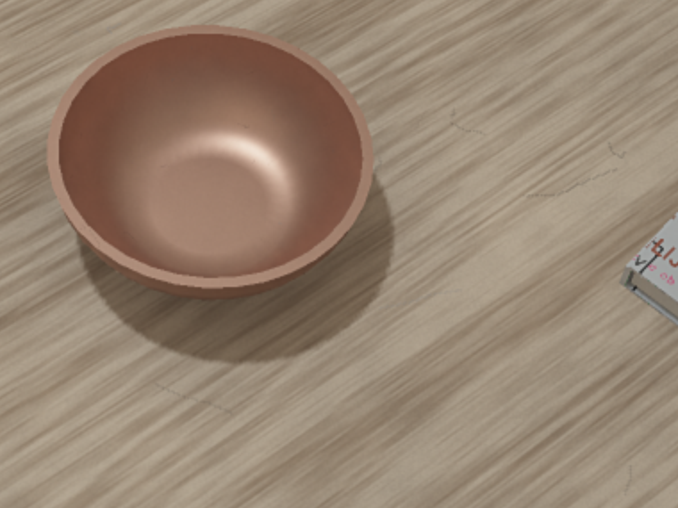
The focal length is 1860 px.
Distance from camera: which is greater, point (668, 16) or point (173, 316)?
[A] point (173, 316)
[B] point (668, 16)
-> [B] point (668, 16)
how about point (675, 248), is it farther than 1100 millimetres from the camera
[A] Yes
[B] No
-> [B] No
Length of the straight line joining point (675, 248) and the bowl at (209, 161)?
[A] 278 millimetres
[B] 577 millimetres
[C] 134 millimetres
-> [C] 134 millimetres
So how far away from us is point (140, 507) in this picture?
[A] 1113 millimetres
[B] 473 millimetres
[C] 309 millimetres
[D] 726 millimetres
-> [B] 473 millimetres
